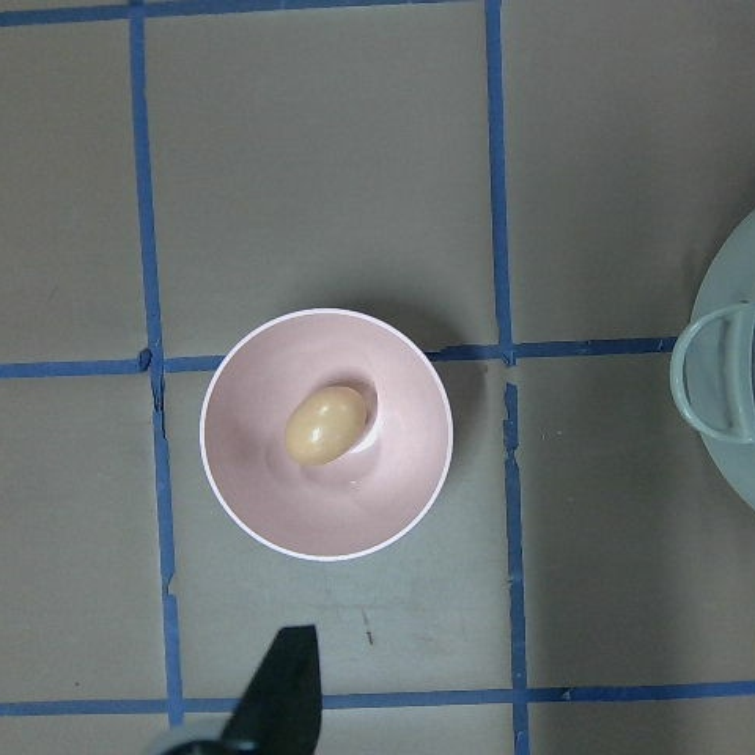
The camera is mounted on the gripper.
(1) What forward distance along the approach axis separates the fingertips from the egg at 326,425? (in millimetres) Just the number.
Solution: 295
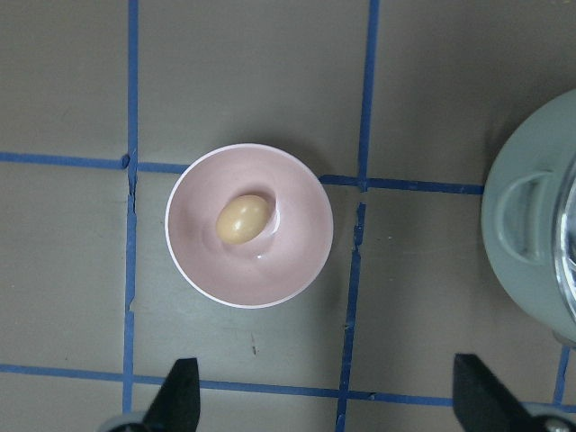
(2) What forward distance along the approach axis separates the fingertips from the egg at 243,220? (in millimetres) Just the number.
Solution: 239
